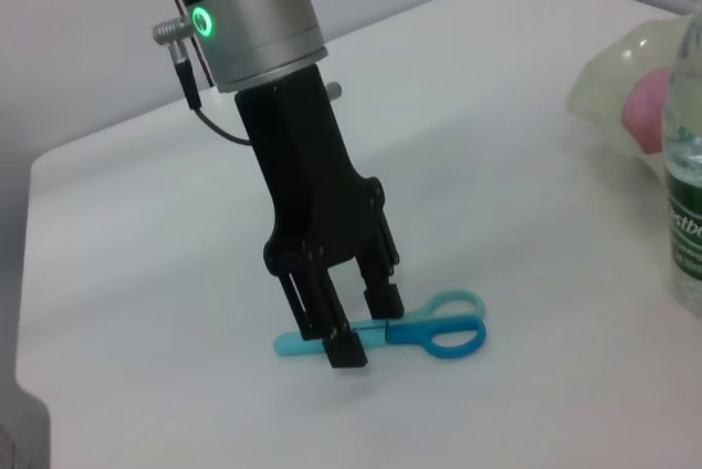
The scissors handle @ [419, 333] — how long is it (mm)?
46 mm, roughly.

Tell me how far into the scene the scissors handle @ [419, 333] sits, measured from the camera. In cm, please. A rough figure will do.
Its depth is about 43 cm.

